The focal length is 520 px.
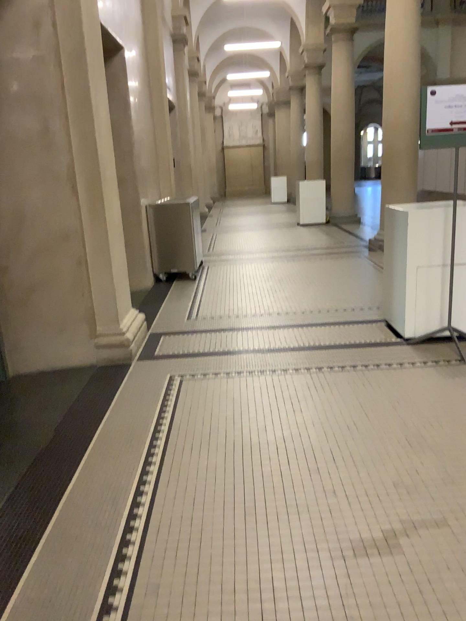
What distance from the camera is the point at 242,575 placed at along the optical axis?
182cm

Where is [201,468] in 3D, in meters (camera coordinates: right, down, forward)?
(-0.16, 0.76, 2.48)

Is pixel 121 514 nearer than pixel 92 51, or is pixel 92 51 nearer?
pixel 121 514

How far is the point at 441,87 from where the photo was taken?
134 inches

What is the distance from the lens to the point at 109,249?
388cm

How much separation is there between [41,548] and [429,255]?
10.3ft

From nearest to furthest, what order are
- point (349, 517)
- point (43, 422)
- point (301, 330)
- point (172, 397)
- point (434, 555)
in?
point (434, 555) → point (349, 517) → point (43, 422) → point (172, 397) → point (301, 330)

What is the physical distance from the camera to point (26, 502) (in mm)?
2309

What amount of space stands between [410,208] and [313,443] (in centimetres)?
205

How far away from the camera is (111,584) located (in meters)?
1.81

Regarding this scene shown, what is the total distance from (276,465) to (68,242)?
2.24 m

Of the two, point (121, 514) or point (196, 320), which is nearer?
point (121, 514)

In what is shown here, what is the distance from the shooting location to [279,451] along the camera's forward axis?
2588 millimetres

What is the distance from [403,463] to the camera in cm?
242

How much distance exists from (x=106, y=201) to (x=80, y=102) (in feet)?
2.27

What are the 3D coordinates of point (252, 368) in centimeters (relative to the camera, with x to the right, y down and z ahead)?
(13, 43, 369)

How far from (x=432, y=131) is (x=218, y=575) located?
3037 mm

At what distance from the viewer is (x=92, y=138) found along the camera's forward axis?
363 cm

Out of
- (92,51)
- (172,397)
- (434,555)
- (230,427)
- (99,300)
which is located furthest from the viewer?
(99,300)

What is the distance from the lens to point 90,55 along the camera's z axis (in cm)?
351

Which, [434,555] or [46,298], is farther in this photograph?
[46,298]

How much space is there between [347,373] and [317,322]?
1.14 metres

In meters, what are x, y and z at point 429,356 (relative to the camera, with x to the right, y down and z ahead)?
(1.40, 0.34, 3.72)
